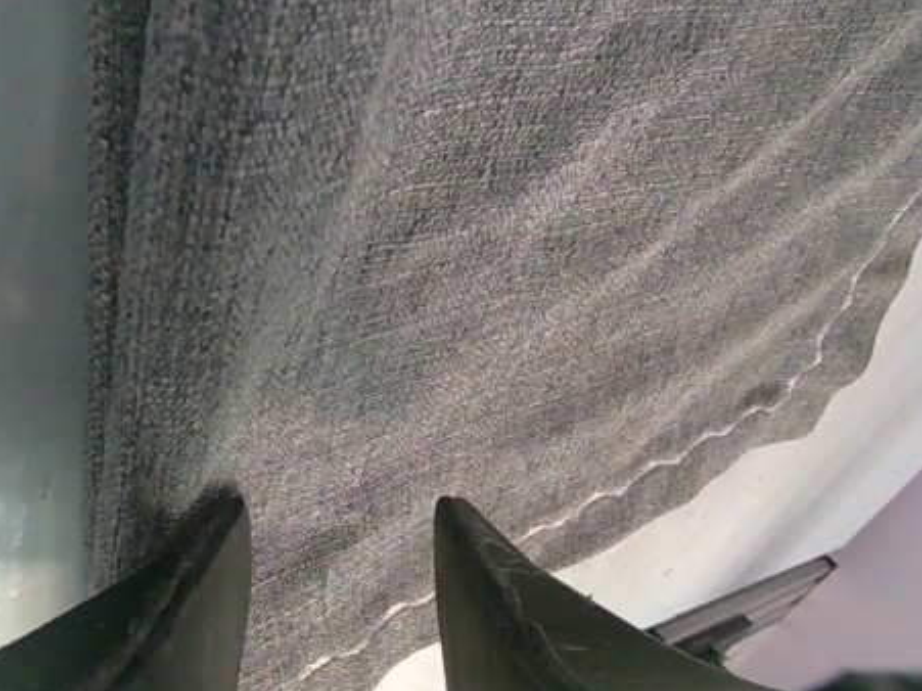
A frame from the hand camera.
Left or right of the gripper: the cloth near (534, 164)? right
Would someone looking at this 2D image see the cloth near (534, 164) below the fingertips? no
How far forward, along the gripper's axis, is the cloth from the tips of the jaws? approx. 3.0 cm
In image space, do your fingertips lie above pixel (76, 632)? yes
